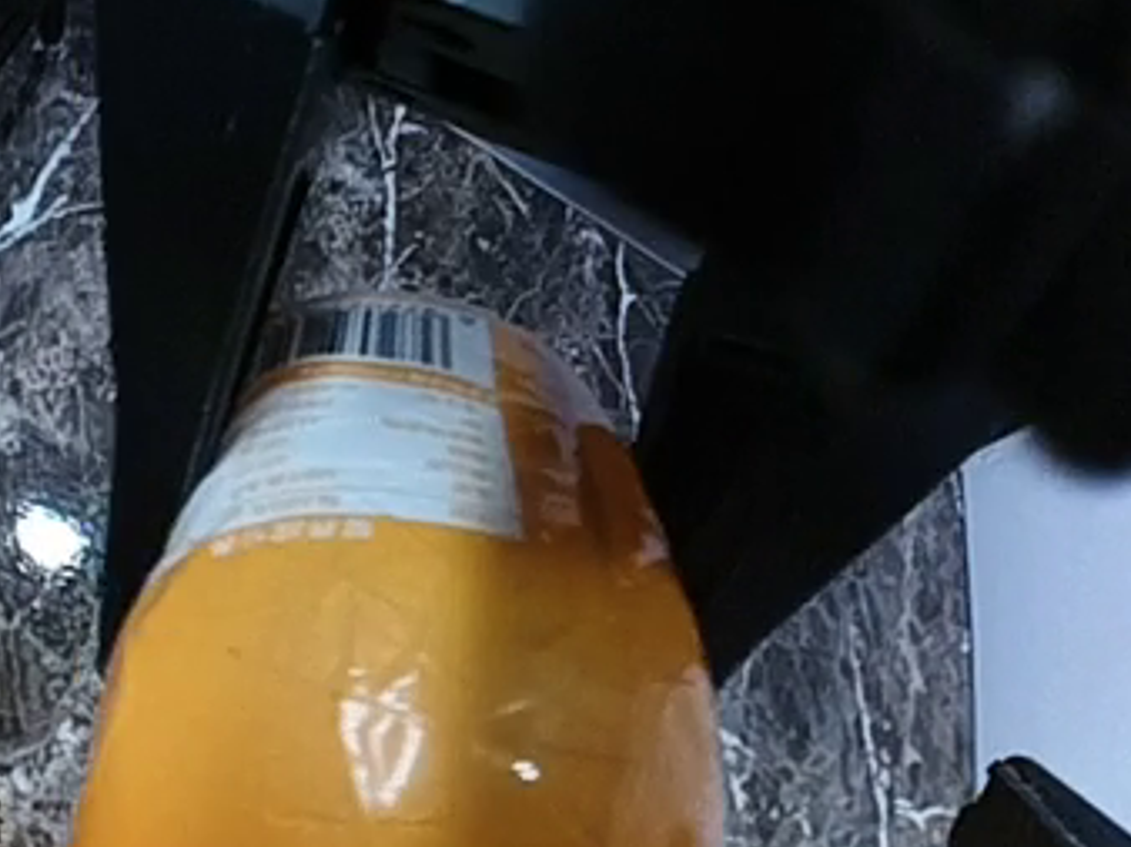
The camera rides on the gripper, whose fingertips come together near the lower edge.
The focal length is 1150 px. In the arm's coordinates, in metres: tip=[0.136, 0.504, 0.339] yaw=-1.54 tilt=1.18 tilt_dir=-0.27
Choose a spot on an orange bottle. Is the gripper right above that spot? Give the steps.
Orange bottle: pixel (399, 808)
Spot straight below the gripper: (481, 839)
Offset right in the image ~ -0.021 m
Offset up in the image ~ -0.002 m
Image right, in the arm's axes = (cos(yaw), sin(yaw)) = (cos(-1.54), sin(-1.54)) = (0.031, -1.000)
Image up, in the arm's axes = (-sin(yaw), cos(yaw)) = (1.000, 0.031)
Move = offset right * image right + offset up * image up = -0.021 * (0.031, -1.000) + (-0.002) * (1.000, 0.031) = (-0.003, 0.021) m
Goal = tip + move = (0.136, 0.504) + (-0.003, 0.021) = (0.133, 0.525) m
Distance to move = sqrt((-0.003)**2 + 0.021**2) = 0.021 m
Lined up (within 0.02 m)? 0.021 >= 0.02, so no
